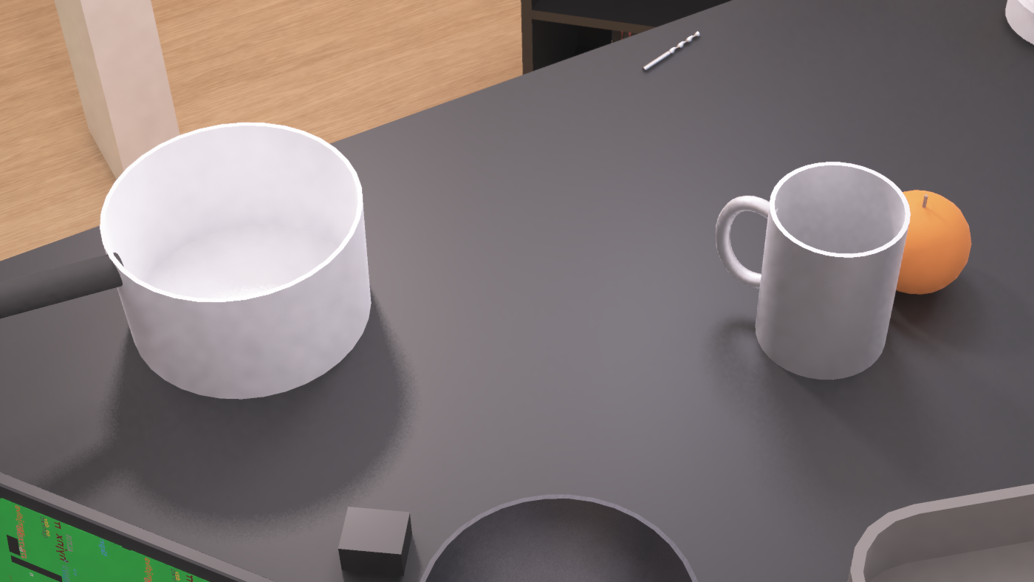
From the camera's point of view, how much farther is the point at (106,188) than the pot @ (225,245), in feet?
About 4.8 ft.
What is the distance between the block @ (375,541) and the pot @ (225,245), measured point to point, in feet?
About 1.0 ft.
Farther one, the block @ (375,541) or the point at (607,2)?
The point at (607,2).
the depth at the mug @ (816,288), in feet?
About 3.5 ft.
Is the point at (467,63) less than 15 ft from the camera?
Yes.
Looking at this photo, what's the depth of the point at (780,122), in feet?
About 4.2 ft.
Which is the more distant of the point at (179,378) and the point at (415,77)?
The point at (415,77).
